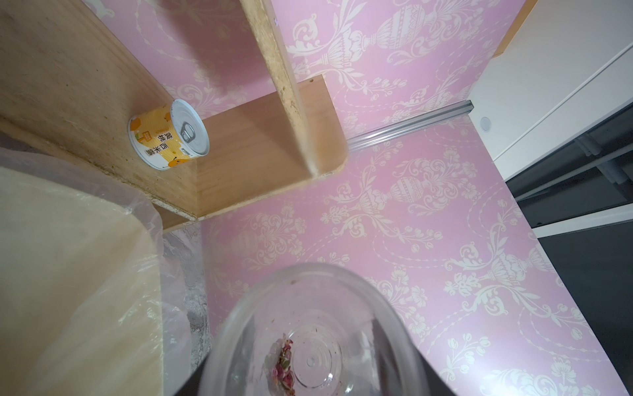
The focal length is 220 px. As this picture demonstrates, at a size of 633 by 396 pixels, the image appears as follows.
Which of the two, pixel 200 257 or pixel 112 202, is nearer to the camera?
pixel 112 202

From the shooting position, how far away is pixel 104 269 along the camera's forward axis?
0.615 ft

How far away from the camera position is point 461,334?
57.7cm

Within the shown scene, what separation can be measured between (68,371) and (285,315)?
209 mm

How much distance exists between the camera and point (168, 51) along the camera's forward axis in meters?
0.370

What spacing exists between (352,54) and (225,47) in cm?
25.3

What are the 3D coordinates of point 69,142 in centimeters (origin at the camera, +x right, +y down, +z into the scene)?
(-23.1, -4.6, 20.9)

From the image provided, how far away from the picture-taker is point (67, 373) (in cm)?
16.9

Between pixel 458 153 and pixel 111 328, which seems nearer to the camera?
pixel 111 328

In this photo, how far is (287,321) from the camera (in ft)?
0.295

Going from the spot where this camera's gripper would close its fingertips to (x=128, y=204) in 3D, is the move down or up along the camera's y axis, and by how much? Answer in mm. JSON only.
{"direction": "up", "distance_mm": 43}

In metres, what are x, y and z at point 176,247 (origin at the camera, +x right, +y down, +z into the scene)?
(-0.368, 0.132, 0.592)

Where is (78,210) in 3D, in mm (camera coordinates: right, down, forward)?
(-174, 11, 164)

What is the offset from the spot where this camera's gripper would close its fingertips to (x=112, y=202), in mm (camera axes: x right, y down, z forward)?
(-162, -44, 83)

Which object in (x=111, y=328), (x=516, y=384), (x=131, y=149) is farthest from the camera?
(x=516, y=384)

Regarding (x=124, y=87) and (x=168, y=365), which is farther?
(x=124, y=87)

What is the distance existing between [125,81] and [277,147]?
218mm

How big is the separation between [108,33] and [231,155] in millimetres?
211

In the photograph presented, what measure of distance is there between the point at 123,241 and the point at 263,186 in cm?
19.3

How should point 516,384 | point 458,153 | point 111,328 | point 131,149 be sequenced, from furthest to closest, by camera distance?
point 458,153 > point 516,384 > point 131,149 > point 111,328

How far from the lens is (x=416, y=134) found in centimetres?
75.0

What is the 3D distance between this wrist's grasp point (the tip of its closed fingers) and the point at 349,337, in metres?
0.024

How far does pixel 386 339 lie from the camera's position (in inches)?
2.72

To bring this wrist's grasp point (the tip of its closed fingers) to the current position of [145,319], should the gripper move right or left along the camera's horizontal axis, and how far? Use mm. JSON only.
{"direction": "left", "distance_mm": 138}

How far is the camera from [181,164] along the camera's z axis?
364 mm

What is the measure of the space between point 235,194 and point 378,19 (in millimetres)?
401

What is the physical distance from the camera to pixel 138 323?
18.0cm
